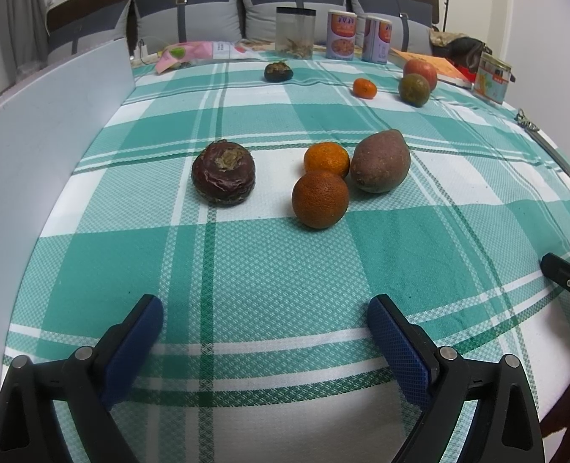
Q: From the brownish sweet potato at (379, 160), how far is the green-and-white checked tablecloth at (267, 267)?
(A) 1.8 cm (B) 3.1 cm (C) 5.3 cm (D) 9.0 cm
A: D
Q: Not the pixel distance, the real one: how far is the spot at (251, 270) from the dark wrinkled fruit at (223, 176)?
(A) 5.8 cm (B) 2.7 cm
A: A
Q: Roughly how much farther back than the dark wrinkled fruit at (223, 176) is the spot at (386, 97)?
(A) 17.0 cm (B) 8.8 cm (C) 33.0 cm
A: A
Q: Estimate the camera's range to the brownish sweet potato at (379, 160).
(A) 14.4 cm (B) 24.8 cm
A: A
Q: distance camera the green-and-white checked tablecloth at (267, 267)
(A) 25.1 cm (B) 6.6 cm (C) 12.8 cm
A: C
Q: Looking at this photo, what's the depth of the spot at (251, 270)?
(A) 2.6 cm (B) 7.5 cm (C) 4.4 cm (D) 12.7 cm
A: D
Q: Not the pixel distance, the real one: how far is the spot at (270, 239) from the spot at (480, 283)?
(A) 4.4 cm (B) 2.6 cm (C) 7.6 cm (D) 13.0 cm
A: D
